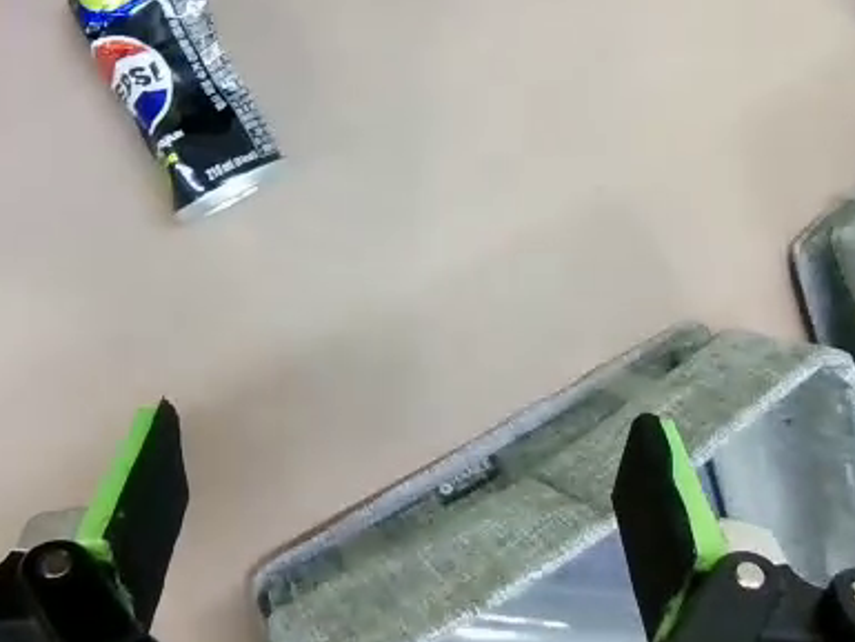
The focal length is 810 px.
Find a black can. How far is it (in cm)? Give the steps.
Position in the image: (174, 83)
Endpoints: (123, 105), (225, 55)
Size in pixels = sqrt((225 - 123)**2 + (105 - 55)**2) = 114 px
Real size ~ 4.6 cm
Distance from the camera = focal length * real size / size in pixels = 810 * 4.6 / 114 = 32.7 cm
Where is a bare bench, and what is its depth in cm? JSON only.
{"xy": [525, 138], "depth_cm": 40.0}
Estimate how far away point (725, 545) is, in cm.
10.2
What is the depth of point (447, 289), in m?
0.384
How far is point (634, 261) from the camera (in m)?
0.410
